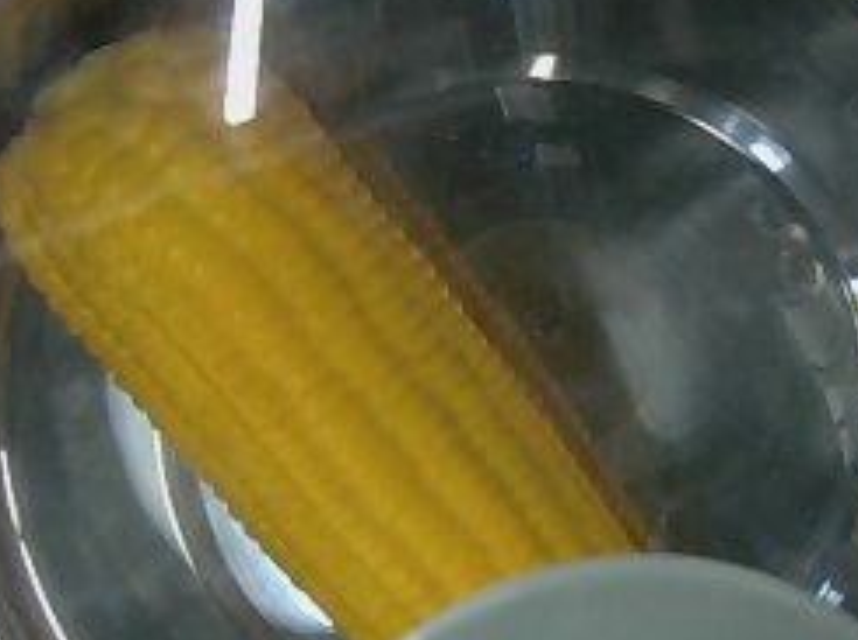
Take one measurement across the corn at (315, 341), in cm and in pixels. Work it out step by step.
Real span: about 5.1 cm
Edges: (183, 457), (433, 239)
Span in the image = sqrt((433 - 183)^2 + (457 - 239)^2) = 332 px
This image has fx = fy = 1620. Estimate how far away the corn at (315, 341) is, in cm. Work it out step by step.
Depth = focal length * real span / span in the image = 1620 * 5.1 / 332 = 24.9 cm
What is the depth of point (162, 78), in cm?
22.9
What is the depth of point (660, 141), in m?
0.266
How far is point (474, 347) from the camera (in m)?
0.253
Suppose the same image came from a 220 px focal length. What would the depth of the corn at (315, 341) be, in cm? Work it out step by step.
Depth = focal length * real span / span in the image = 220 * 5.1 / 332 = 3.4 cm
